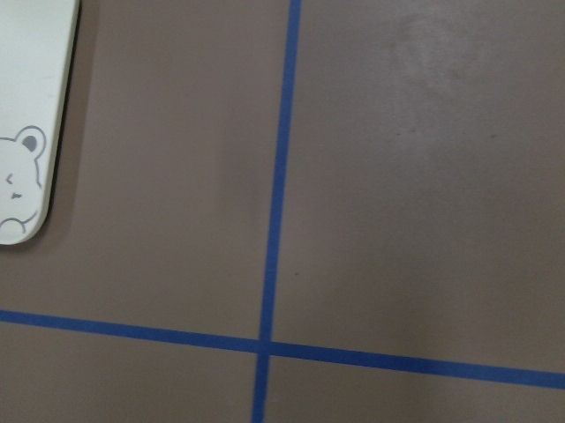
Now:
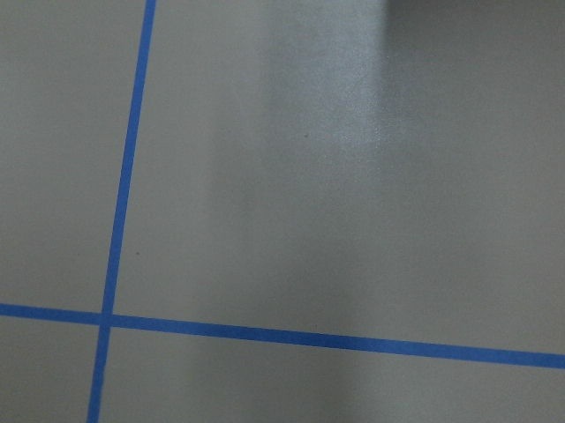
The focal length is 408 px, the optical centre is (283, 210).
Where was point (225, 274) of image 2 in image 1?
[401, 300]
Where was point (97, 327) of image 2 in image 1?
[255, 355]
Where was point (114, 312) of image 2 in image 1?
[272, 339]
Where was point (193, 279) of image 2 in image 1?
[363, 305]
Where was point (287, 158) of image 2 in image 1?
[469, 166]
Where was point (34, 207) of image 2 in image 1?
[179, 222]
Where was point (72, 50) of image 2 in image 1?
[212, 51]
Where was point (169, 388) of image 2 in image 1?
out of view
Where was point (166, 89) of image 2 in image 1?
[319, 90]
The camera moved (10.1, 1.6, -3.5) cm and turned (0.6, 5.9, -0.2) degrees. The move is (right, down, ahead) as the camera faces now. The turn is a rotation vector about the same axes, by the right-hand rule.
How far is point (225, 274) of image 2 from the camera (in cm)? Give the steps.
In image 1: (401, 300)
Lens distortion: small
Without the rotation = (401, 300) rotated by (-0.6, -5.9, 0.2) degrees = (357, 303)
Parallax in x = 357 - 225 = 132 px
Pixels from centre = 357 - 283 = 74 px
Depth = (focal length × move right - pixels from centre × move ahead) / parallax = (408 × 10.1 - 74 × (-3.5)) / 132 = (4120.8 - (-259)) / 132 = 4379.8 / 132 = 33.2 cm
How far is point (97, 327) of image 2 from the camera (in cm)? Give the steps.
In image 1: (255, 355)
Lens distortion: small
Without the rotation = (255, 355) rotated by (-0.6, -5.9, 0.2) degrees = (212, 362)
Parallax in x = 212 - 97 = 115 px
Pixels from centre = 212 - 283 = -71 px
Depth = (focal length × move right - pixels from centre × move ahead) / parallax = (408 × 10.1 - (-71) × (-3.5)) / 115 = (4120.8 - 248.5) / 115 = 3872.3 / 115 = 33.7 cm
